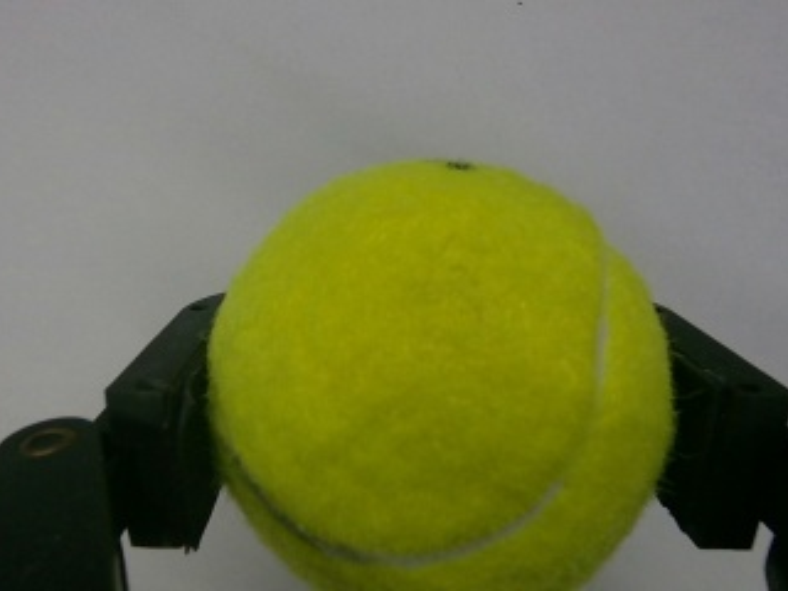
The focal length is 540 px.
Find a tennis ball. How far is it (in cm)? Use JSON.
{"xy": [439, 377], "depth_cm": 6.0}
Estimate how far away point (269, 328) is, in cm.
6.7
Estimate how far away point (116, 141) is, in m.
0.175
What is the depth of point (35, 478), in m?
0.058
